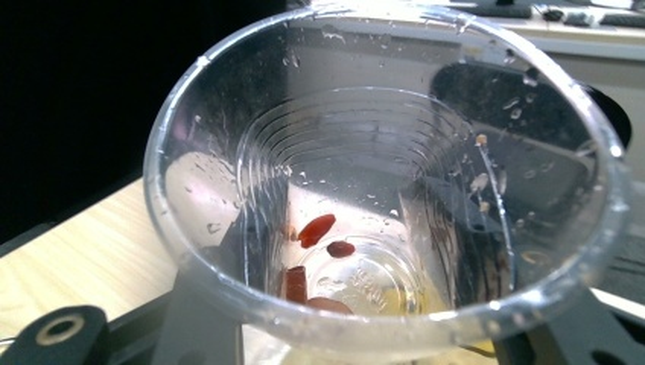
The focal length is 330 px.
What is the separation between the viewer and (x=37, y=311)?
394 millimetres

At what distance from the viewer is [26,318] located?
0.387 m

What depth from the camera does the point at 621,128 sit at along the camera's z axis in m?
0.689

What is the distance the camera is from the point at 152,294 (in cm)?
40.3

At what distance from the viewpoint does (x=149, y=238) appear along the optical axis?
484mm
